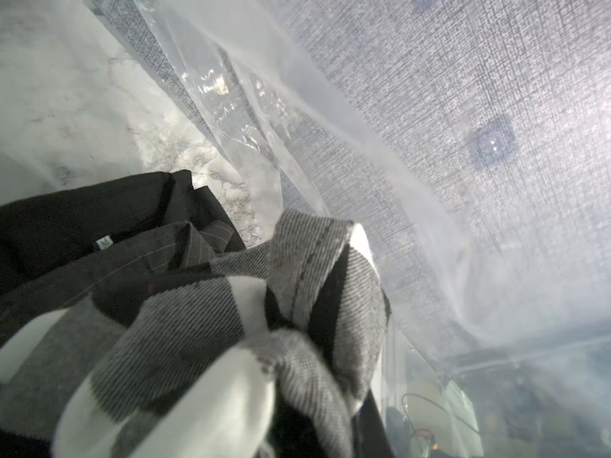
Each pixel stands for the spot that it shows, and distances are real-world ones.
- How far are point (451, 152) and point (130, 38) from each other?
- 466 mm.
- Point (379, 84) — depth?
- 359 mm.
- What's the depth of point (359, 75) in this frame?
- 361 mm.
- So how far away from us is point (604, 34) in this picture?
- 269 mm.
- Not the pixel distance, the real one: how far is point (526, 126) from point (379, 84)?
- 222 mm.
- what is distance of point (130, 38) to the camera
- 360 mm.
